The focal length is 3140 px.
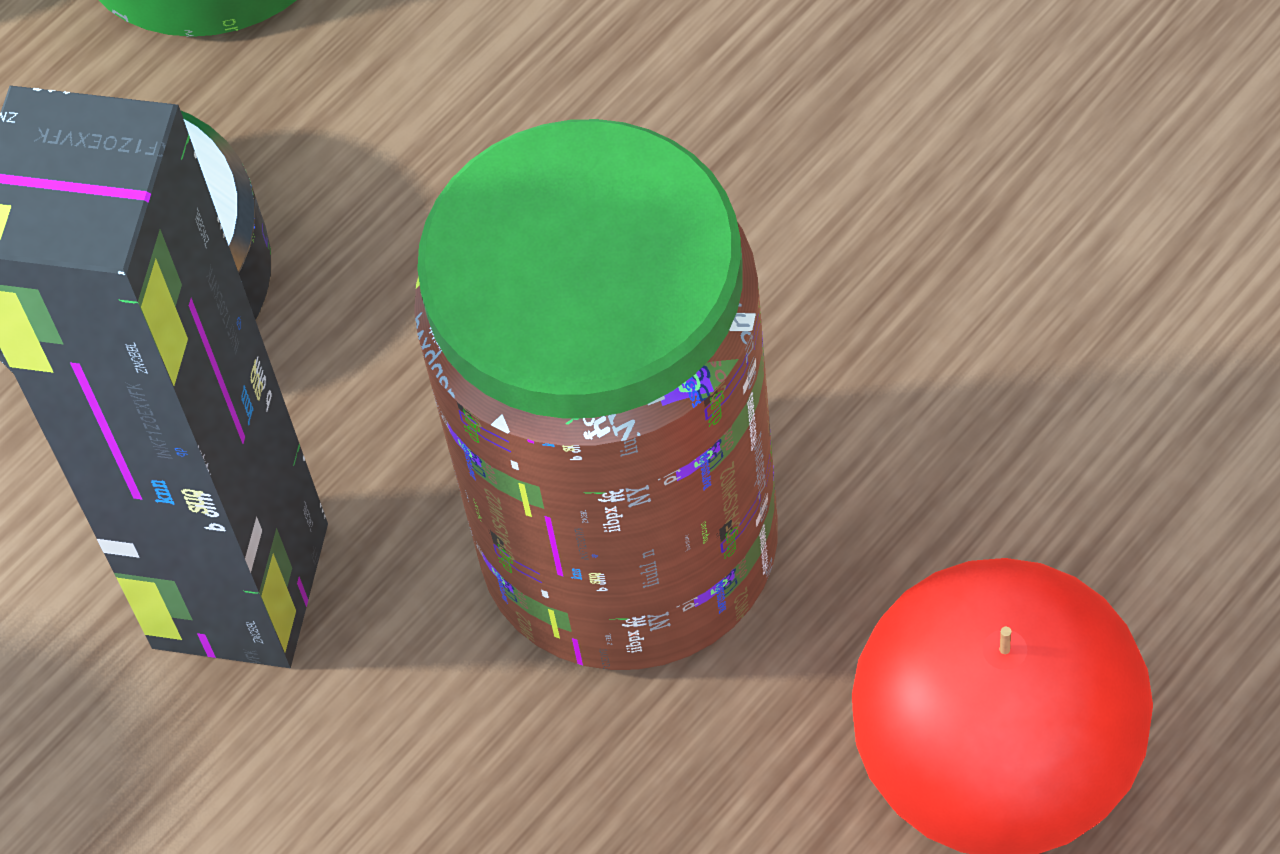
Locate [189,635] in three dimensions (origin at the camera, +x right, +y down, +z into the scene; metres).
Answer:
(-0.119, 0.055, 0.827)

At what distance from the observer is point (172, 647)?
0.837 metres

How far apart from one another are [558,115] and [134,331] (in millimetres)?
258

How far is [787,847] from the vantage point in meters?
0.800

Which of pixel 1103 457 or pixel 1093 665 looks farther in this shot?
pixel 1103 457

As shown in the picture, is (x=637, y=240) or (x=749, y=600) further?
(x=749, y=600)

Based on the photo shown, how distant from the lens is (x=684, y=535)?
30.08 inches

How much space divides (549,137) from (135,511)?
5.46 inches

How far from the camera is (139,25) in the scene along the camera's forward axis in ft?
3.064

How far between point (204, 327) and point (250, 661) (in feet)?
0.472

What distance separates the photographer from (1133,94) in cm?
90.3

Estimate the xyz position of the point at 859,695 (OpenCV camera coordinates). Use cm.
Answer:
(5.4, 6.6, 77.0)

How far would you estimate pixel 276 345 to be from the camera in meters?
0.884

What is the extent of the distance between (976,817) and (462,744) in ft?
0.477

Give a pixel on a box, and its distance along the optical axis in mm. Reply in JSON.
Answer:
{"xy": [153, 374], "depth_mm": 698}

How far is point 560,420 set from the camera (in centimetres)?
71.2

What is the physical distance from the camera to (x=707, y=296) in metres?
0.707

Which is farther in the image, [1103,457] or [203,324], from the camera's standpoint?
[1103,457]
